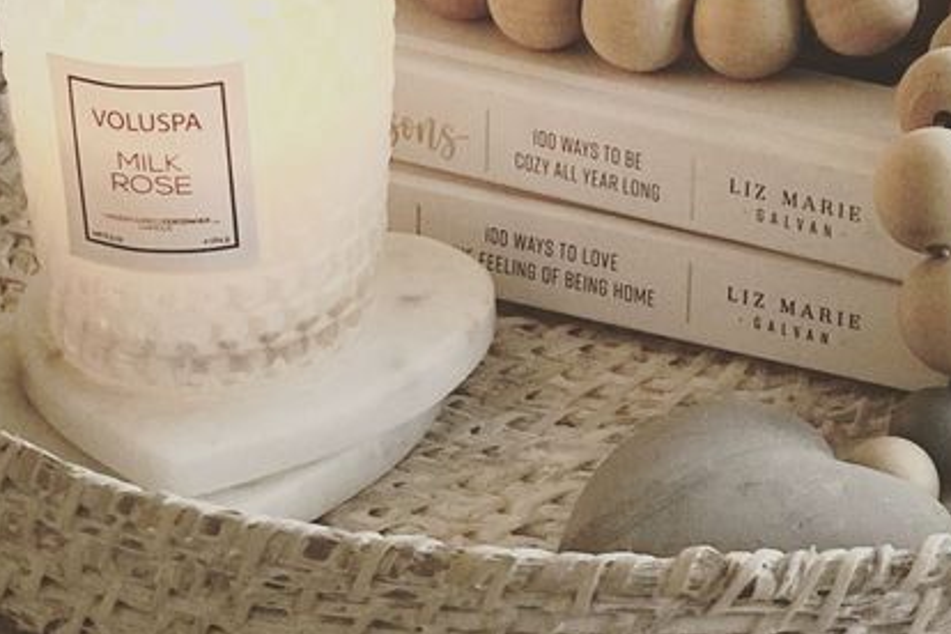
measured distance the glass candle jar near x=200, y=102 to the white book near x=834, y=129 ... 0.14 m
